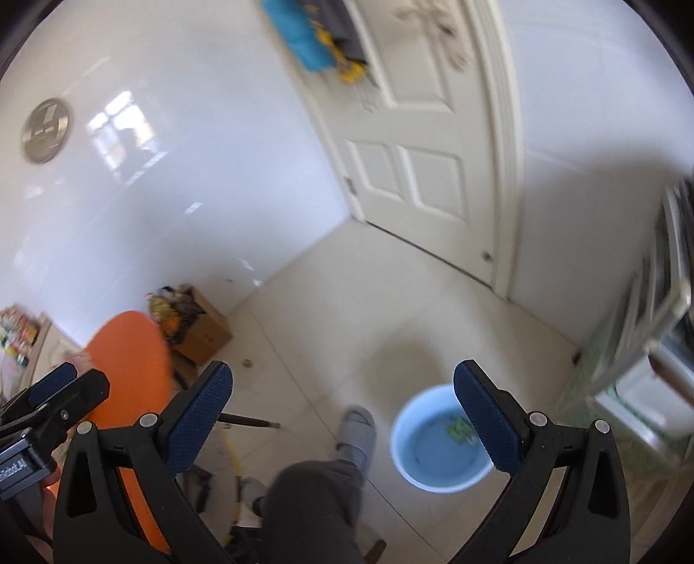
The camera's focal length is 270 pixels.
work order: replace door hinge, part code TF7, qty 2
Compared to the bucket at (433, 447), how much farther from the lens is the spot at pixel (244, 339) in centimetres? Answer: About 59.8 cm.
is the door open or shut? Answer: the door is shut.
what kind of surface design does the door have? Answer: it has raised rectangular panels.
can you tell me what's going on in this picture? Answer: a wide-angle view of a tiled room with a panelled door, a round basin on the floor, an orange surface on the left and someone's leg in a slipper, with gripper jaws in front.
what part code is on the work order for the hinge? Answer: part code TF7
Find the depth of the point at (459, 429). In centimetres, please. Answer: About 66.7 cm.
